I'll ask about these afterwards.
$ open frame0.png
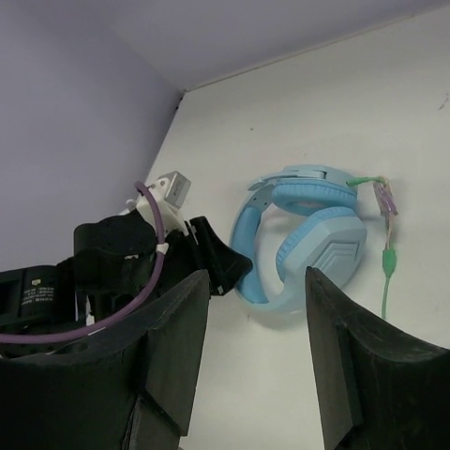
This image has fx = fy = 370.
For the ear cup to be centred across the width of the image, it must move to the left.
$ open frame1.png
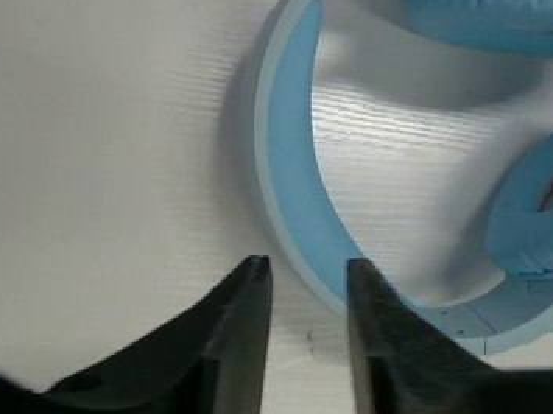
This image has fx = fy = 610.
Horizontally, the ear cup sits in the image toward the right.
